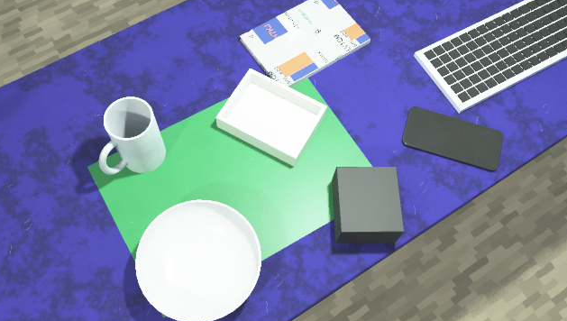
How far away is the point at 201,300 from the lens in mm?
738

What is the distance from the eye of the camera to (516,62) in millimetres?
926

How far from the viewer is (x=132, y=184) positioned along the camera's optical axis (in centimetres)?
81.2

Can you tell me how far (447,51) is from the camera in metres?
0.929

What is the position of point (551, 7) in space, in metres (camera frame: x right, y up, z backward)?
(0.481, 0.274, -0.977)

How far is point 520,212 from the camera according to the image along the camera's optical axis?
1656mm

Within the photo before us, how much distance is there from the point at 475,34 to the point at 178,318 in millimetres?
684

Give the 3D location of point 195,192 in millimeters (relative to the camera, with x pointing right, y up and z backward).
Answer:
(-135, -49, -812)

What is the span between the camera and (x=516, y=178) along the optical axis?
170.3 centimetres

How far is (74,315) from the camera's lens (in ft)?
2.386

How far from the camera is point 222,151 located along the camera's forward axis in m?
0.843

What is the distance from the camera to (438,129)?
0.870 m

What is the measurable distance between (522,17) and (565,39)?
0.082 metres

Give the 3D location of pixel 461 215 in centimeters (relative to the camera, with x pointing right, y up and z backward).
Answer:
(54.1, -17.0, -164.1)

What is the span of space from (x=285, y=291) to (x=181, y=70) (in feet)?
1.341
